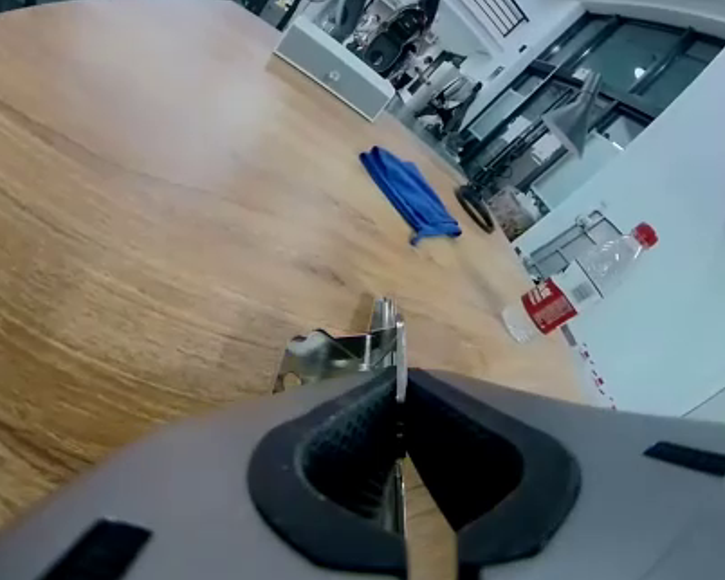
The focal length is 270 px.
Operator: More than 1m between the camera and the spot at 610,135?
A) No
B) Yes
Robot: B)
Operator: camera to the spot at 473,20 distance pls
A) 7.21m
B) 3.45m
Robot: B)
Operator: So how far away from us is the spot at 437,350 in this picture?
A) 0.13m
B) 0.22m
C) 0.07m
Robot: B)
Operator: Which would the camera see as farther away: the spot at 442,249 or the spot at 605,29?
A) the spot at 442,249
B) the spot at 605,29
Robot: B)
Operator: In terms of distance from the camera, does the spot at 226,53 exceed the spot at 478,26?
A) No
B) Yes
Robot: A)
Operator: Straight-line distance, the spot at 610,135 to the spot at 605,29?
A) 10.20m
B) 2.65m
C) 5.20m
D) 20.00m
Robot: B)
